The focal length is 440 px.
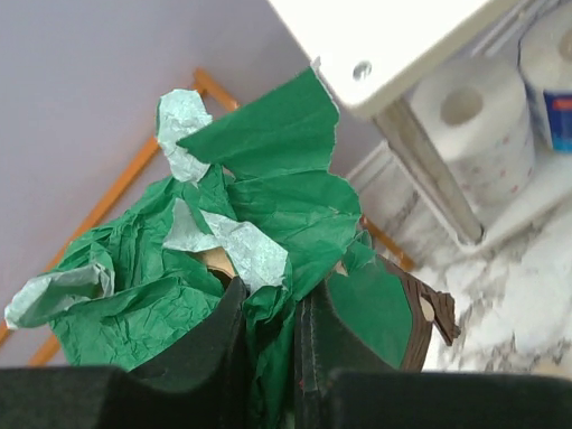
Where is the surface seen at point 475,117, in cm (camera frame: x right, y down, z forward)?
(17.6, -9.0, 40.5)

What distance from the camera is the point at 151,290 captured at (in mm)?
148

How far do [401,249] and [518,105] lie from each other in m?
0.226

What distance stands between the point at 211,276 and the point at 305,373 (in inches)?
3.15

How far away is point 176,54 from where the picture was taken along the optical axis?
1.433ft

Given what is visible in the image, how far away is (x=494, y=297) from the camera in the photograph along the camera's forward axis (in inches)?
19.40

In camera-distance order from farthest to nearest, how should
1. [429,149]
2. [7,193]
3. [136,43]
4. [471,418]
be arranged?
[7,193] > [136,43] > [429,149] > [471,418]

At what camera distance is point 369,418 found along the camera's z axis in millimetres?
31

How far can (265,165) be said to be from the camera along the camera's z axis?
0.128 meters

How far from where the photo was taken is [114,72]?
0.421 metres

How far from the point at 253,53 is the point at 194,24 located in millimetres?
70

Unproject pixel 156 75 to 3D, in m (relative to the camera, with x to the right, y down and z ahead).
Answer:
(-0.127, -0.136, 0.440)

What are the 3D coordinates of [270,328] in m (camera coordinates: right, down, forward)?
(-0.004, 0.030, 0.115)

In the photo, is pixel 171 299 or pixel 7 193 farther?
pixel 7 193

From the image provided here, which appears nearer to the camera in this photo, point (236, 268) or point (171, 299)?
point (236, 268)

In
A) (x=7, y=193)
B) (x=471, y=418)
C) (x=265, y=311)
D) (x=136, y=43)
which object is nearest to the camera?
(x=471, y=418)

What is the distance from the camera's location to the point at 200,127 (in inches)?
5.22

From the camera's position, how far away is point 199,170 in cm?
12.9

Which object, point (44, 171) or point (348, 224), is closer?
point (348, 224)

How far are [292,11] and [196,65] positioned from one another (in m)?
0.165

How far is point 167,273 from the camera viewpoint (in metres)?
0.151

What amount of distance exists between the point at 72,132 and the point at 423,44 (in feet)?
1.130

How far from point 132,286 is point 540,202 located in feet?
1.403
